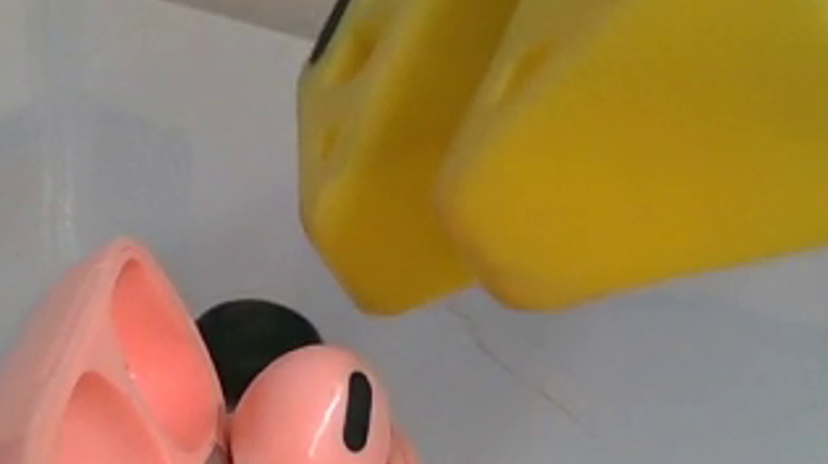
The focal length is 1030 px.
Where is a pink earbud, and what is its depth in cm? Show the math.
Location: (310, 423)
Edge pixels: (231, 446), (389, 446)
Size in pixels = 389 - 231 = 158 px
True size: about 1.4 cm
Distance from the camera = focal length * true size / size in pixels = 1030 * 1.4 / 158 = 9.1 cm
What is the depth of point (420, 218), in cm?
11.8
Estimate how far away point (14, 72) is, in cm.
59.3
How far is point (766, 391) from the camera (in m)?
0.413
